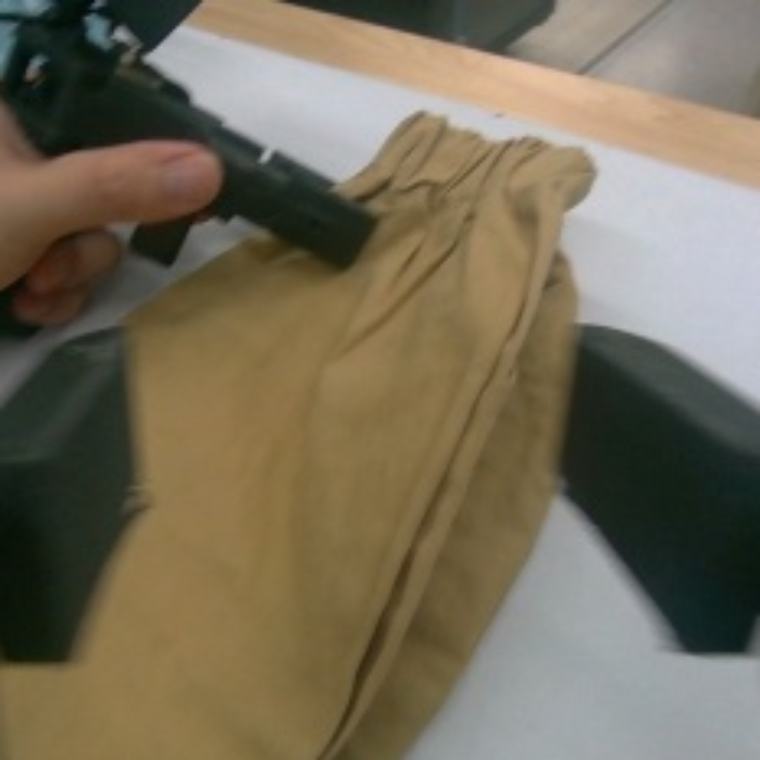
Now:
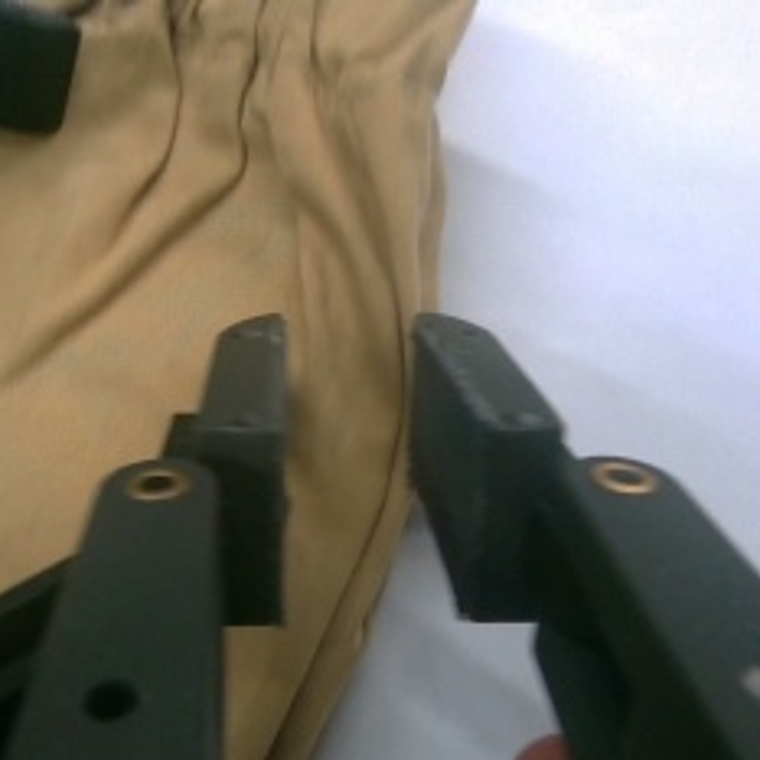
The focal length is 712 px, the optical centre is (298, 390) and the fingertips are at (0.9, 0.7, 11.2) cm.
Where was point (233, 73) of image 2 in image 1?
[459, 222]
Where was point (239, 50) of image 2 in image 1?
[464, 210]
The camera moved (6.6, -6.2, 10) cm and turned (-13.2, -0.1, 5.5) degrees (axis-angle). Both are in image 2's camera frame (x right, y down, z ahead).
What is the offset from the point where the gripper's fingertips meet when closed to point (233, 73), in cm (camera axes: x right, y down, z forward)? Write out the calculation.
Same point in image 1: (459, 222)
Lens distortion: small
Corrected for the turn = (459, 222) rotated by (13.2, 0.1, -5.5) degrees = (448, 19)
Disparity in x = 448 - 233 = 215 px
Pixels from centre = 448 - 298 = 150 px
Depth = (focal length · move right - pixels from centre · move ahead) / disparity = (712 · 6.6 - 150 · 10) / 215 = (4699.2 - 1500) / 215 = 3199.2 / 215 = 14.9 cm
Right of the camera = (x - centre x) · depth / focal length = (233 - 298) · 14.9 / 712 = -1.4 cm
Down from the camera = (y - centre y) · depth / focal length = (73 - 390) · 14.9 / 712 = -6.6 cm
From the fingertips = (right, down, depth) - fingertips = (-1.4, -6.6, 14.9) - (0.9, 0.7, 11.2) = (-2.3, -7.3, 3.7) cm
Between the fingers? no
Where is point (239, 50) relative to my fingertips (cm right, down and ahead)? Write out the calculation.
Same point in image 1: (464, 210)
Lens distortion: small
Corrected for the turn = (464, 210) rotated by (13.2, 0.1, -5.5) degrees = (453, 4)
Disparity in x = 453 - 239 = 214 px
Pixels from centre = 453 - 298 = 155 px
Depth = (focal length · move right - pixels from centre · move ahead) / disparity = (712 · 6.6 - 155 · 10) / 214 = (4699.2 - 1550) / 214 = 3149.2 / 214 = 14.7 cm
Right of the camera = (x - centre x) · depth / focal length = (239 - 298) · 14.7 / 712 = -1.2 cm
Down from the camera = (y - centre y) · depth / focal length = (50 - 390) · 14.7 / 712 = -7.0 cm
From the fingertips = (right, down, depth) - fingertips = (-1.2, -7.0, 14.7) - (0.9, 0.7, 11.2) = (-2.1, -7.7, 3.5) cm
Between the fingers? no
